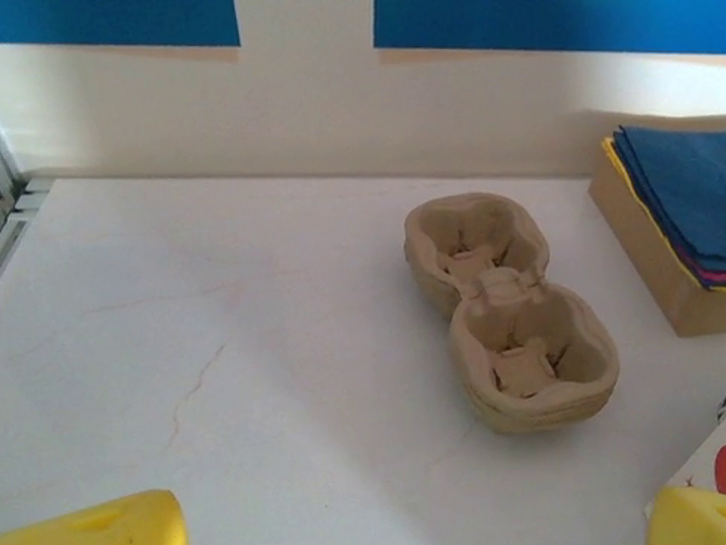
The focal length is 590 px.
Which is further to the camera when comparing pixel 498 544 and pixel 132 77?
pixel 132 77

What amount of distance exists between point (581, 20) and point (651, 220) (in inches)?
7.99

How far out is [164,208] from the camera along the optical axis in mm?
597

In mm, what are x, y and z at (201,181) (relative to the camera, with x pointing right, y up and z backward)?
(-168, 94, -628)

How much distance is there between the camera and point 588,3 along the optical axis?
1.746 ft

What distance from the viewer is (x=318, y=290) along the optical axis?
51.6 centimetres

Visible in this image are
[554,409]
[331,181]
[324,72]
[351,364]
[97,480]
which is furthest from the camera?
[331,181]

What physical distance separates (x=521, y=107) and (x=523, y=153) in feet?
0.19

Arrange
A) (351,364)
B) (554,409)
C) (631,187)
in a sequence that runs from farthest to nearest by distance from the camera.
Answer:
(631,187) > (351,364) > (554,409)

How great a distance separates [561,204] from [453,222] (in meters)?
0.17

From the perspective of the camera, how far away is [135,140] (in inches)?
24.86

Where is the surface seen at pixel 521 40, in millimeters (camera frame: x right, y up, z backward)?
(152, 221, -557)

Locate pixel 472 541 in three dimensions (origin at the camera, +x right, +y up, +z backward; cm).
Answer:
(7.0, -17.2, -35.9)

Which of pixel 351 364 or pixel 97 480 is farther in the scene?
pixel 351 364

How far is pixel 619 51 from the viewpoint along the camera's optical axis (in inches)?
22.17

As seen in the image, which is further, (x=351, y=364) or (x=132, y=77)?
(x=132, y=77)

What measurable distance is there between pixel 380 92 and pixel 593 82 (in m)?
0.22

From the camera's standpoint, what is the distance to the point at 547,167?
0.66 meters

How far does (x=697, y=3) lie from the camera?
0.53 metres

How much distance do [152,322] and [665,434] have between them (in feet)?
1.35

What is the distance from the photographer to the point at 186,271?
21.07 inches

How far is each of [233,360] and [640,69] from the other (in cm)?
48.2

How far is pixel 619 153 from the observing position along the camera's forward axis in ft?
1.80
